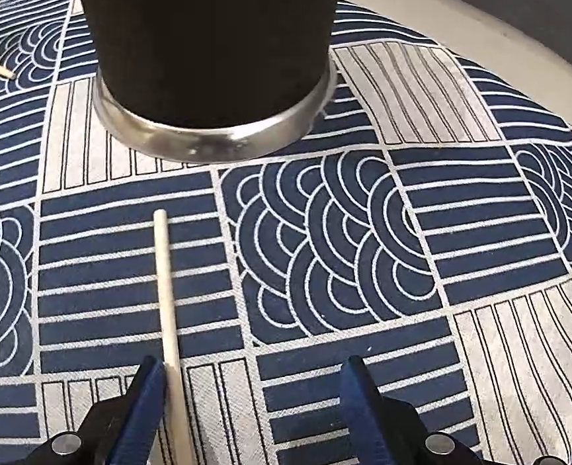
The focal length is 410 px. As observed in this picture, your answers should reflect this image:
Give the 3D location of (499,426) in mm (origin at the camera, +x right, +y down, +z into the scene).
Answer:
(80, 68, 121)

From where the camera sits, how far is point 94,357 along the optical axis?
120 millimetres

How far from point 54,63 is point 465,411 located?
256 millimetres

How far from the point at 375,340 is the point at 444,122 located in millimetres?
118

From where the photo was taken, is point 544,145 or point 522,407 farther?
point 544,145

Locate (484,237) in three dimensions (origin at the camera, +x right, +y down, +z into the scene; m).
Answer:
(0.084, 0.001, 0.158)

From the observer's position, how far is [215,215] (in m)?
0.150

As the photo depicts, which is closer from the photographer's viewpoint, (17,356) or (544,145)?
(17,356)

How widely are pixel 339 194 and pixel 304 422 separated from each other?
0.086m

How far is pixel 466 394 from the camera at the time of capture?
12.6cm

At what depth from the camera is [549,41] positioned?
0.225 meters

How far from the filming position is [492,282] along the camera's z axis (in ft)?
0.487

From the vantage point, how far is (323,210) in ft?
0.507

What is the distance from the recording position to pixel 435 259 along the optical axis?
0.150 meters

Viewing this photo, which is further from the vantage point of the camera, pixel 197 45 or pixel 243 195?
pixel 243 195

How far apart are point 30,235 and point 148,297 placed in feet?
0.190

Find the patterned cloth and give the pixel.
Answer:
(447, 235)

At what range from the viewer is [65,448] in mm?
65
